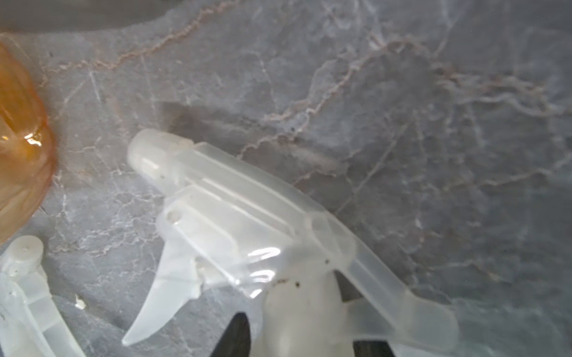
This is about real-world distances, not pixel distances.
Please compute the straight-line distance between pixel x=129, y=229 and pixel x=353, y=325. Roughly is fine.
The distance is about 10 cm.

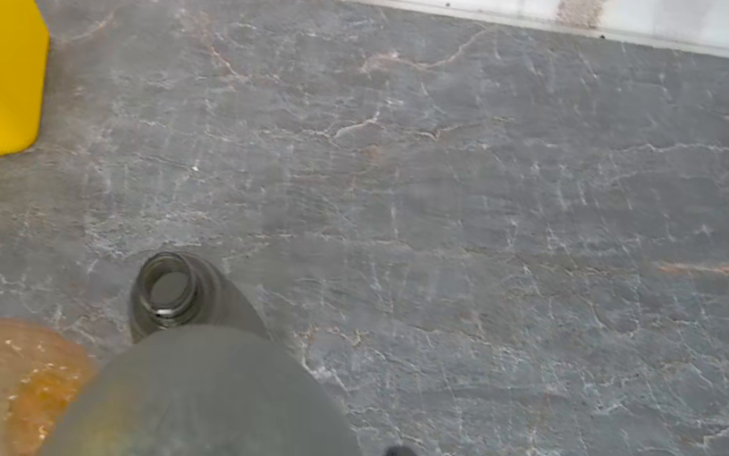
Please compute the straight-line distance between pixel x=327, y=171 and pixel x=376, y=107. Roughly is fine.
The distance is about 7 cm.

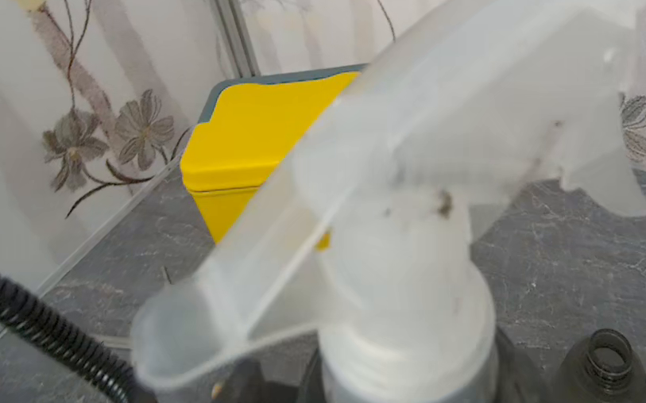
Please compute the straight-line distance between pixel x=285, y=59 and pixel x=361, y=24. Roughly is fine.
The distance is about 18 cm.

